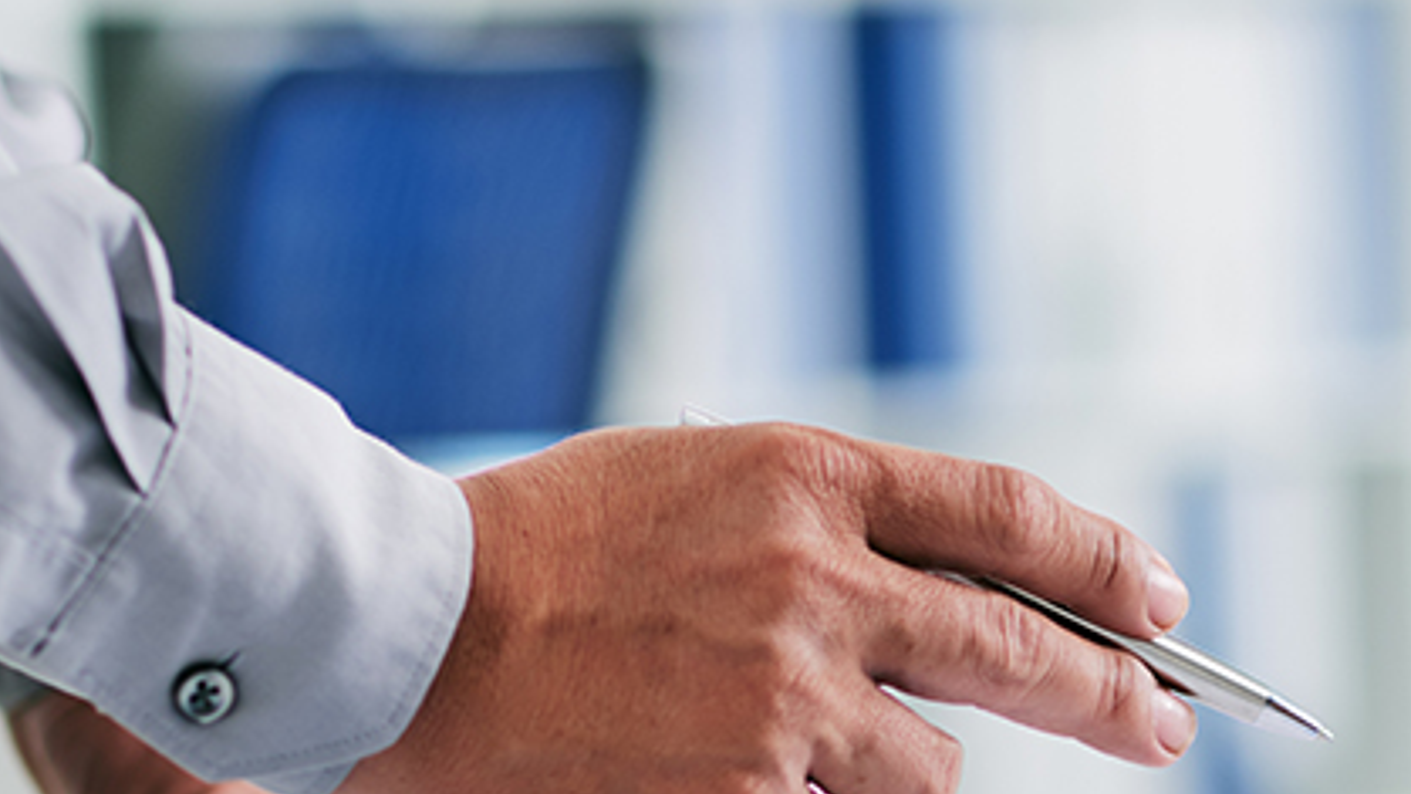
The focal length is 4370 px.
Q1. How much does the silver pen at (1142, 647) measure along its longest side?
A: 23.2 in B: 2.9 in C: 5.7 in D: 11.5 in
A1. C

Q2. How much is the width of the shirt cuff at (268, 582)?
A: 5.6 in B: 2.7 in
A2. B

